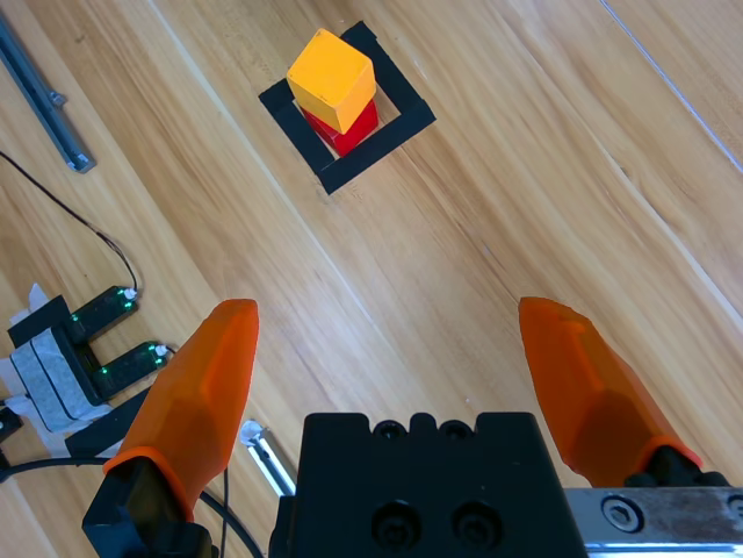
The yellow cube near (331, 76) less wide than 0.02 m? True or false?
false
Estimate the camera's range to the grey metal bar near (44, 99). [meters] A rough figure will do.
0.37 m
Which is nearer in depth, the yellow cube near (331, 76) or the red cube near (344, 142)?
the yellow cube
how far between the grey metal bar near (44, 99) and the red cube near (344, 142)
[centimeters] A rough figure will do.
25 cm
